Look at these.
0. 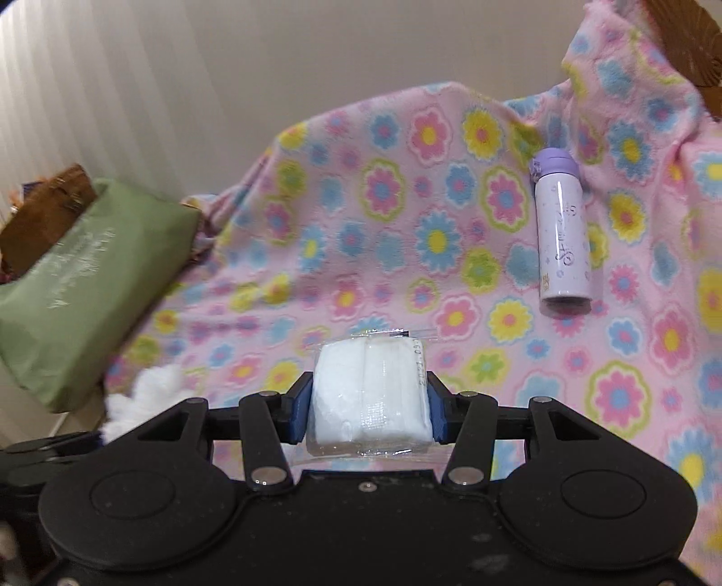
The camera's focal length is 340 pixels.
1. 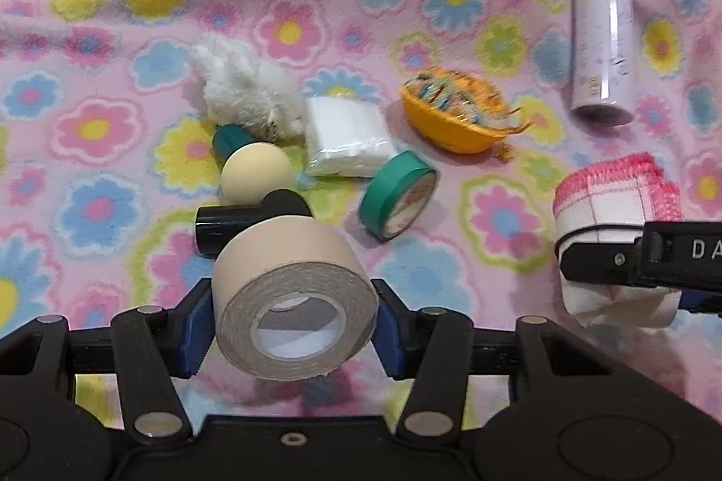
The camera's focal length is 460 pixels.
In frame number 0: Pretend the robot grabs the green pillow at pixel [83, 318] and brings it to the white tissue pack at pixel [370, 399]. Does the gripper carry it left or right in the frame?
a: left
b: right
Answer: b
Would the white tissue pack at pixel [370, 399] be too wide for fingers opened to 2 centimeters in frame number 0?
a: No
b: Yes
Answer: b
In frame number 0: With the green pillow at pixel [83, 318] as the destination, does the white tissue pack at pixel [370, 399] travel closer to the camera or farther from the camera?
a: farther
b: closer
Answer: a
